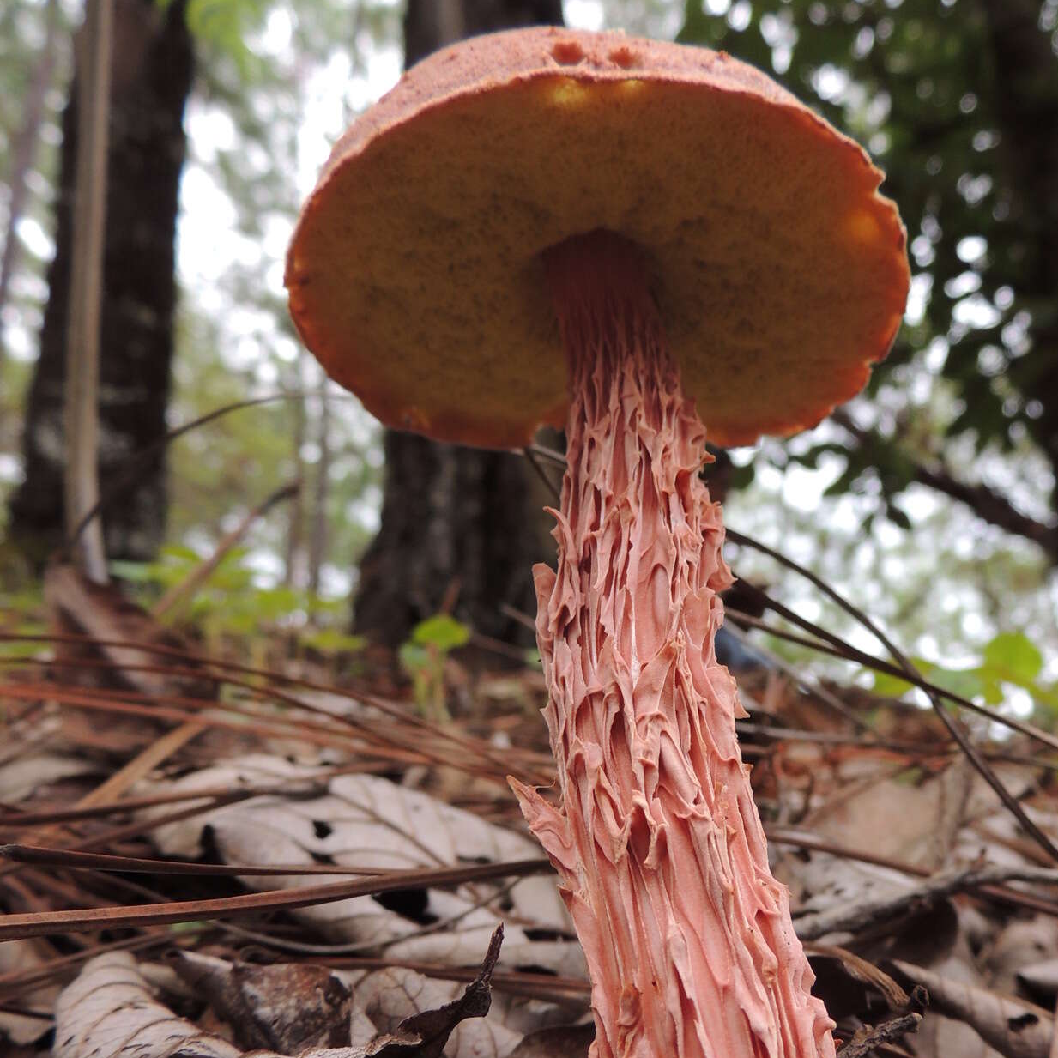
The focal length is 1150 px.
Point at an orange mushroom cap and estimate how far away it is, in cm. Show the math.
Position in the image: (580, 169)
Opposite edges: (296, 232), (902, 238)
Size in pixels = √((902 − 296)² + (238 − 232)²) = 606 px
True size ≈ 6.9 cm
Depth = focal length × true size / size in pixels = 1150 × 6.9 / 606 = 13.1 cm
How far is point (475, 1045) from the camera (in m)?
0.123
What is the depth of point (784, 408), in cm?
16.2
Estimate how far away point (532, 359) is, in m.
0.155
